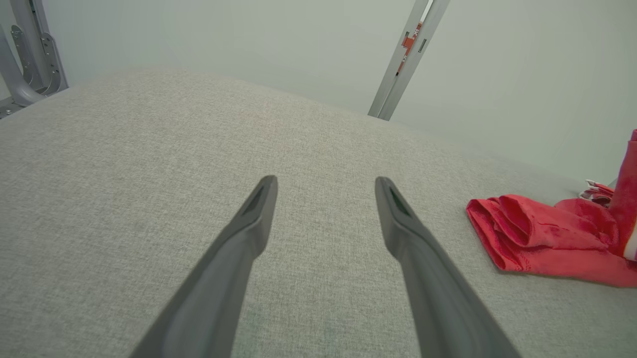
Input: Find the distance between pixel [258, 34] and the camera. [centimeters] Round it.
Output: Approximately 66 cm
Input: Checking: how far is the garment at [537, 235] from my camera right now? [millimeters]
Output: Approximately 222 mm
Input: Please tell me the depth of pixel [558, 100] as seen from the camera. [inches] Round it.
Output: Approximately 29 in
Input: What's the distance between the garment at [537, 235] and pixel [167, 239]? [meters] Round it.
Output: Approximately 0.32 m
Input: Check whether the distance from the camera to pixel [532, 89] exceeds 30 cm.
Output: Yes
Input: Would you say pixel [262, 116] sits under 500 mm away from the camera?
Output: Yes
